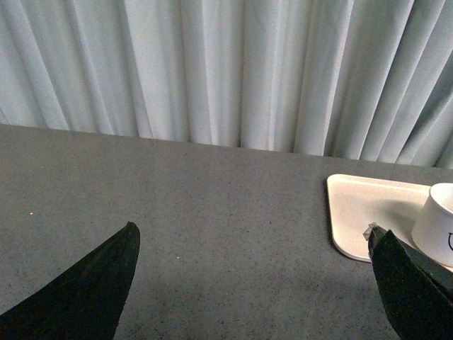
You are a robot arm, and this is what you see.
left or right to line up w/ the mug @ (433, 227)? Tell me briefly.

Right.

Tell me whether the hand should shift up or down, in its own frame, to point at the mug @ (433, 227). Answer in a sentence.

Shift down.

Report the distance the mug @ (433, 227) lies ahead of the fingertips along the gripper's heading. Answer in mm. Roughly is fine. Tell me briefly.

222mm or so.

